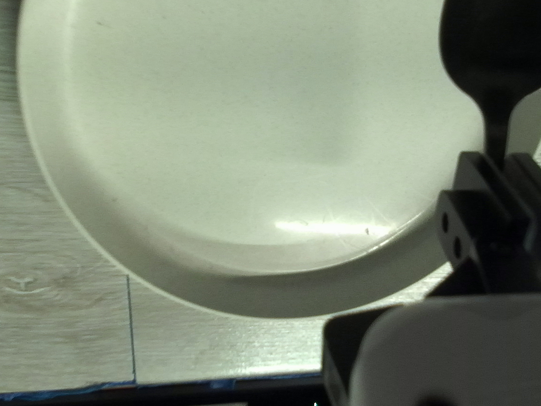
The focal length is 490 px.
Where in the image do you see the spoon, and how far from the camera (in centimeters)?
[521, 31], 13.4 centimeters

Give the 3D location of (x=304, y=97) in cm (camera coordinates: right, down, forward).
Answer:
(1.8, -5.5, 25.1)

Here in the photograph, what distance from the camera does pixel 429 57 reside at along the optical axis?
25.1 cm

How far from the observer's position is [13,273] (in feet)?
0.894

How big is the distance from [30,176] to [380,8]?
0.193m

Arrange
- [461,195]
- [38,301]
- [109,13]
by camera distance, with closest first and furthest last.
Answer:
1. [461,195]
2. [109,13]
3. [38,301]

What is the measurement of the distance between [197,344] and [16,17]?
0.204 metres

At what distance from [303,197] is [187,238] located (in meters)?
0.069

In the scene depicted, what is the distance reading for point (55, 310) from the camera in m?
0.286

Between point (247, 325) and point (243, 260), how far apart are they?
5.0 centimetres

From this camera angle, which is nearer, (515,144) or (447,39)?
(447,39)

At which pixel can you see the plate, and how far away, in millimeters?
[229, 81], 241 millimeters

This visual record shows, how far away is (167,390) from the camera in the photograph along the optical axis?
1.060ft

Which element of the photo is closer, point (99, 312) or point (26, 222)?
point (26, 222)

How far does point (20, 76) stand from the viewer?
204 mm

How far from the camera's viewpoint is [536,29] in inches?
5.23

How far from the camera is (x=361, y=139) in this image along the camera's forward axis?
266mm

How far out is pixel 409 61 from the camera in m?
0.251

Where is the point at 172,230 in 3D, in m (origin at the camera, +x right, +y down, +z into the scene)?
(-0.053, 0.015, 0.270)
